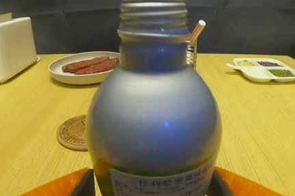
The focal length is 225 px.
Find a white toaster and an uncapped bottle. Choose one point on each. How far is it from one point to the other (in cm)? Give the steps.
White toaster: pixel (0, 49), depth ~ 48.0 cm
Uncapped bottle: pixel (153, 123), depth ~ 8.4 cm
Difference across the image ~ 41.3 cm
Depth difference = 48.0 - 8.4 = 39.6 cm
Distance = sqrt(difference across the image**2 + depth difference**2) = sqrt(41.3**2 + 39.6**2) = 57.2 cm
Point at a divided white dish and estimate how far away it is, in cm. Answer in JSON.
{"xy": [264, 70], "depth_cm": 47.4}
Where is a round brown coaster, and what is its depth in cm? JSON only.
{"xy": [72, 134], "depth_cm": 28.7}
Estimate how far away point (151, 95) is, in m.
0.088
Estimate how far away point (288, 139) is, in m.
0.251
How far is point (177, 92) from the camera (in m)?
0.090
